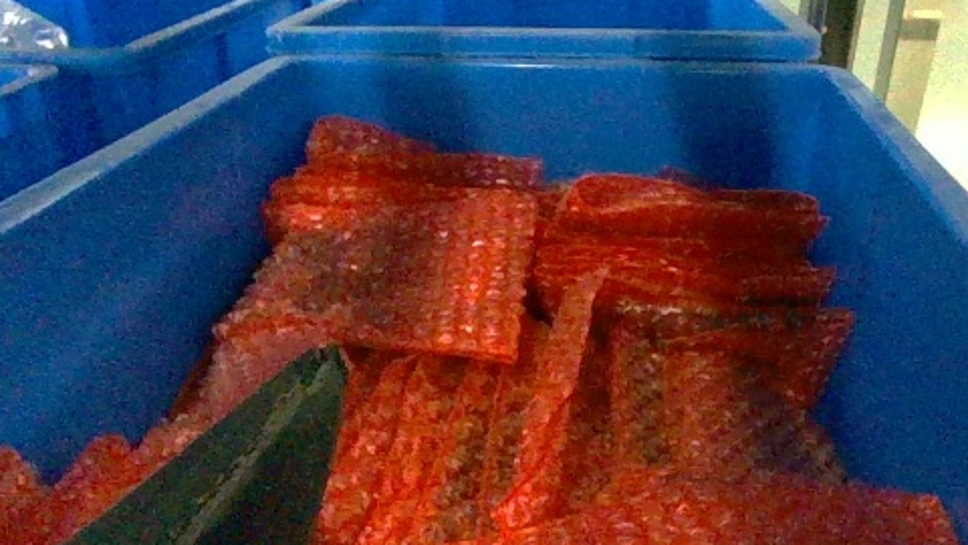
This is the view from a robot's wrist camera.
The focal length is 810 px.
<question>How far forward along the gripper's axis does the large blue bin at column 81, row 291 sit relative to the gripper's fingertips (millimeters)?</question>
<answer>~165 mm</answer>
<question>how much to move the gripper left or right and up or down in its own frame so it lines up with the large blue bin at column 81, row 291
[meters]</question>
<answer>left 0.204 m / down 0.117 m</answer>
